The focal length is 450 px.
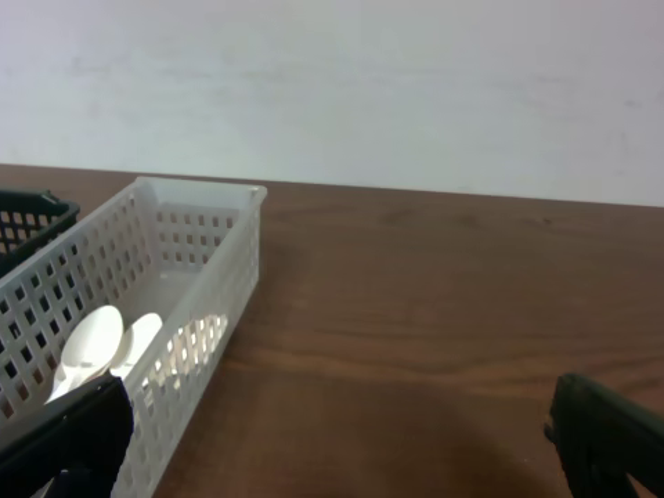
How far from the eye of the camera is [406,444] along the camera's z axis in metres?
0.28

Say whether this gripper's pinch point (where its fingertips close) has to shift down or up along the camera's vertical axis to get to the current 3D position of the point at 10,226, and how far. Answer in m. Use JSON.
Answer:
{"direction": "up", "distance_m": 0.054}

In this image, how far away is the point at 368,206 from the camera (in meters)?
0.57

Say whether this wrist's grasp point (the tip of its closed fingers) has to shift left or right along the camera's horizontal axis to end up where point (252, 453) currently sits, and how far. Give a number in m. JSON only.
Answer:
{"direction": "left", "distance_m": 0.048}

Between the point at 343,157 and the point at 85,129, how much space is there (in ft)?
1.19

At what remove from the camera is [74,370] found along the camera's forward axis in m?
0.30

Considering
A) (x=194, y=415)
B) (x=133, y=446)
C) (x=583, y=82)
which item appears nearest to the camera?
(x=133, y=446)

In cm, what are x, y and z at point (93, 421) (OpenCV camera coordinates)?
(-4.4, 3.2, 8.3)

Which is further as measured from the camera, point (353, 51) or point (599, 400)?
point (353, 51)

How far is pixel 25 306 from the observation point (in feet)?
0.95

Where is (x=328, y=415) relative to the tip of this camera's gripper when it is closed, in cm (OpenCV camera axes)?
(-0.2, 7.6, 20.2)

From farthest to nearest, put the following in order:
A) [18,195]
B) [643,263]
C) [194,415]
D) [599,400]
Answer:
[643,263] > [18,195] > [194,415] > [599,400]

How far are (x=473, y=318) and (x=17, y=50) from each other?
25.48 inches

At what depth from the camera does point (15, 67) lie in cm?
58.8

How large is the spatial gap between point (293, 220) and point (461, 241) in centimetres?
19.5

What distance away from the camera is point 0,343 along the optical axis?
27.6 cm

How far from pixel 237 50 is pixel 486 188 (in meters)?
0.35

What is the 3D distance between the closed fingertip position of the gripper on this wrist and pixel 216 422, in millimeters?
225

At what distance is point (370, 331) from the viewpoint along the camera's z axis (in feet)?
1.21

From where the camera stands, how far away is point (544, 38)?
0.48m

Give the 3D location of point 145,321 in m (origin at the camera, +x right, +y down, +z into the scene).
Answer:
(-0.138, 0.054, 0.334)

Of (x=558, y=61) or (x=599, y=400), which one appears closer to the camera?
(x=599, y=400)

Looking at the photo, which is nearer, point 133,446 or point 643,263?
point 133,446

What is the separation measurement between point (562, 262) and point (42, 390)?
0.47 metres

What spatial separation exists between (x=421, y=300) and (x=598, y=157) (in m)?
0.32

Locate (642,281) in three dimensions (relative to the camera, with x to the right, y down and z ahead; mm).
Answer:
(303, 32, 435)

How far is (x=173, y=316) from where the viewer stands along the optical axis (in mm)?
246
